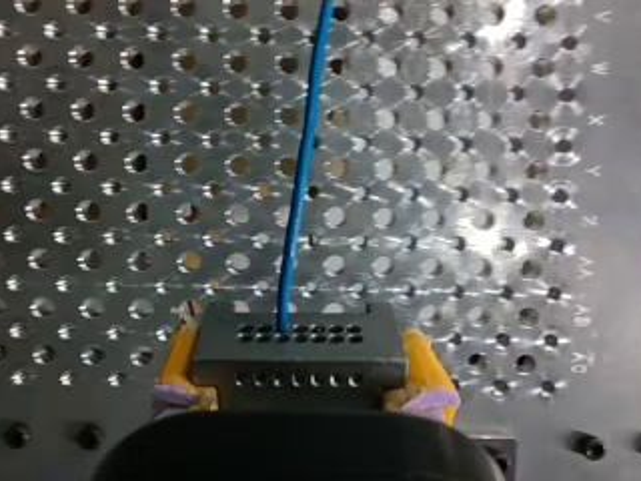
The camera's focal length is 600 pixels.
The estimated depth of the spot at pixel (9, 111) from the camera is 23.5 cm.
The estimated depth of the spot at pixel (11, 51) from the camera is 23.3 cm.
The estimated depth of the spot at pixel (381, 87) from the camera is 24.2 cm.
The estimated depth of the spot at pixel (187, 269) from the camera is 24.5 cm.
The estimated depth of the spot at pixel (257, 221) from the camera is 24.5 cm.
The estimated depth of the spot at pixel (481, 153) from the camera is 24.6 cm.
